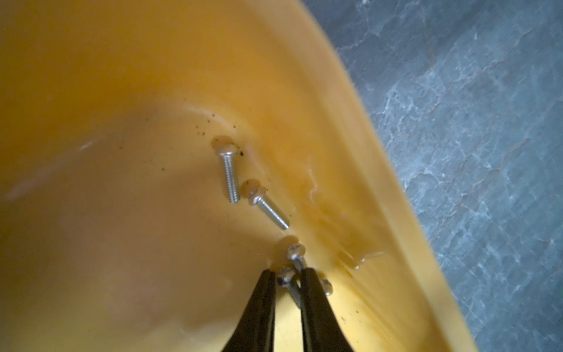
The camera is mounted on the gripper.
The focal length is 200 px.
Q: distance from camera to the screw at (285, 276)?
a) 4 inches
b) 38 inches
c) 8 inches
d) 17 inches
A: a
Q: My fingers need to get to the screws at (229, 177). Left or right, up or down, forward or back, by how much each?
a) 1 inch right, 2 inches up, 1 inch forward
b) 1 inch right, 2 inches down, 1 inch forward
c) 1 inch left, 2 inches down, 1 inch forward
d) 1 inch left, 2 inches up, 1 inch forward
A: d
